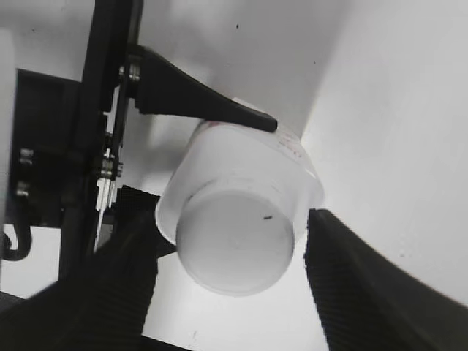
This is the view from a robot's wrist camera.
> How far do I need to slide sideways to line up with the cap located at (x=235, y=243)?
1 mm right, more or less.
